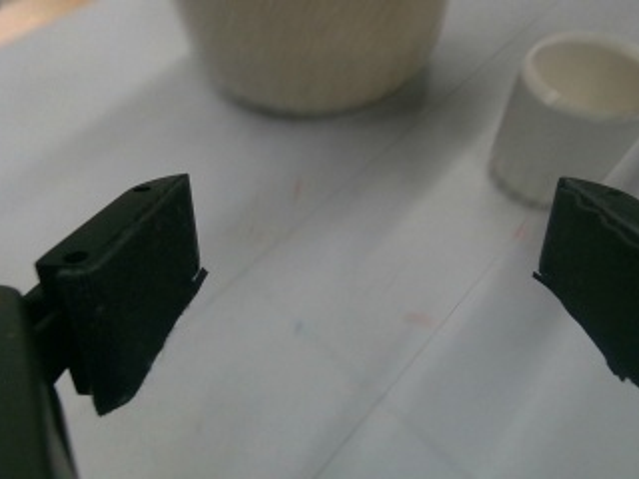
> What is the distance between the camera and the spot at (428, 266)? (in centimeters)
It's 22.3 centimeters away.
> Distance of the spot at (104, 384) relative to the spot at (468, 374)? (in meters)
It's about 0.160 meters.
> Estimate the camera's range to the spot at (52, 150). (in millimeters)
Somewhere near 283 millimeters.
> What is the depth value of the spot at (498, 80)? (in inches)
Around 11.6 inches.
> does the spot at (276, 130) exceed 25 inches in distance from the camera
No.
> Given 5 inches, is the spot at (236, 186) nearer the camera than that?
No.
